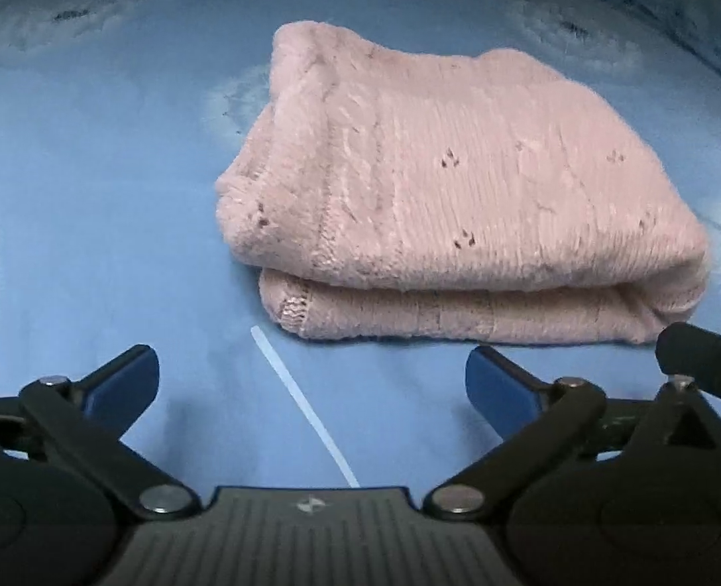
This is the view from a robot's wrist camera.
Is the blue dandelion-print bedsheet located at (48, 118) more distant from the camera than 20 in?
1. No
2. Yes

1

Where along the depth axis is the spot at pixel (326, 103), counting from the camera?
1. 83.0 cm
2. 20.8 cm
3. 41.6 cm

2

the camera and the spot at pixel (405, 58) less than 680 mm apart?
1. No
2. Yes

2

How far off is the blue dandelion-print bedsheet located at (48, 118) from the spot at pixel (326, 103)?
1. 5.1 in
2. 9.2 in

2

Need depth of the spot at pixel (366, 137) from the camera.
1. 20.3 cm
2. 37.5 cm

1

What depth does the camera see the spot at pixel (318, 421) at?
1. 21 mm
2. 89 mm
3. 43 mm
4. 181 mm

4

